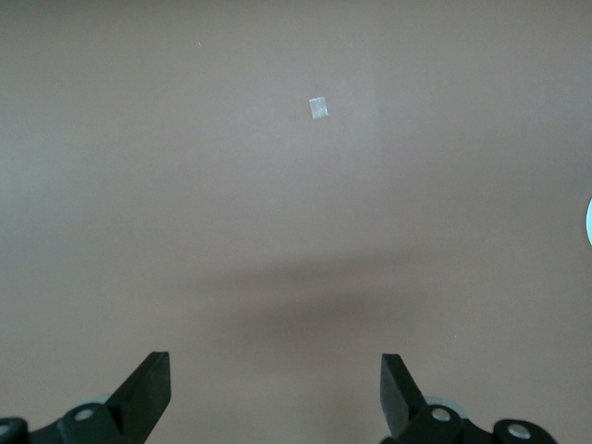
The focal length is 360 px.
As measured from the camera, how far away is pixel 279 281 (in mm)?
598

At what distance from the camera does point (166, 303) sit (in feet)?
2.00

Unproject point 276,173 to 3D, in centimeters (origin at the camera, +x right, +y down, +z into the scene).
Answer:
(-3.7, -8.4, 57.6)

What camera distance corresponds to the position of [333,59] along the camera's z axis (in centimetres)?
55.2

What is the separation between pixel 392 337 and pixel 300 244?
222 millimetres

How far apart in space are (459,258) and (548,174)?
0.19 metres

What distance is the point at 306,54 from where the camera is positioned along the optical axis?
55.2 centimetres

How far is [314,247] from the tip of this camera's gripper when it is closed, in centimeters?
42.7

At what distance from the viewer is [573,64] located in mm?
543

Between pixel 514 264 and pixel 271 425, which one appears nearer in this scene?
pixel 514 264

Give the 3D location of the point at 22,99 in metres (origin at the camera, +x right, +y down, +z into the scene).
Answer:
(-0.445, -0.204, 0.572)

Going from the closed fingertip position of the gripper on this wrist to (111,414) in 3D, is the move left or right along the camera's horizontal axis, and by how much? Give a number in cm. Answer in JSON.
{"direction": "left", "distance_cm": 4.6}

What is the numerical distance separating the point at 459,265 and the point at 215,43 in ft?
1.72

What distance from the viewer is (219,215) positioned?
587mm

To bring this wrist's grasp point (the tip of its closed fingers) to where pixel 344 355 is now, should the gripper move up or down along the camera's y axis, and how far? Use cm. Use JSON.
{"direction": "down", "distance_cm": 15.9}

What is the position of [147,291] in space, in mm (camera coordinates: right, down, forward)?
(-257, 112, 607)

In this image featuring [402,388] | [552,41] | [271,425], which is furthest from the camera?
[271,425]

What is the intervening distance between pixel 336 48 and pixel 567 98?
14.40 inches

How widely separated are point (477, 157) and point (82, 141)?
0.64m

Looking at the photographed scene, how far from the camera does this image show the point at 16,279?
0.61 metres

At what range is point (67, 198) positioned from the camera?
1.937 ft

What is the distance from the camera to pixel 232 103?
564mm

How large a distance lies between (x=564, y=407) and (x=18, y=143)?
101.7cm

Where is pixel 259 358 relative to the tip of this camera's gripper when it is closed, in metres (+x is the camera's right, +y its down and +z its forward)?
(-0.058, 0.166, 0.451)

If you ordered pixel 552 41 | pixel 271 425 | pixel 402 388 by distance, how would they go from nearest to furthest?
pixel 402 388 < pixel 552 41 < pixel 271 425

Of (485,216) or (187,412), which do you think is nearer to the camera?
(485,216)

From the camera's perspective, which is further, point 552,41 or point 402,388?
point 552,41
